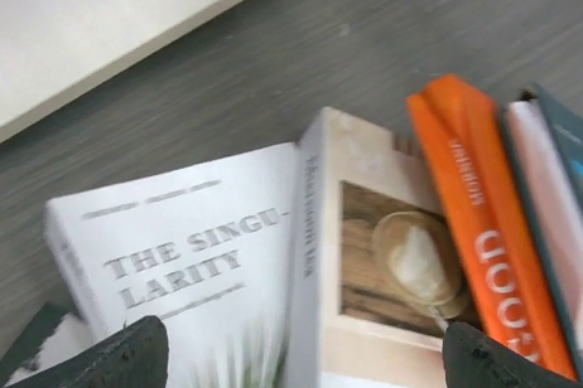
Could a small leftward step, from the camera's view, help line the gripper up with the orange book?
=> No
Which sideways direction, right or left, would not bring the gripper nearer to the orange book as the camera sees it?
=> Left
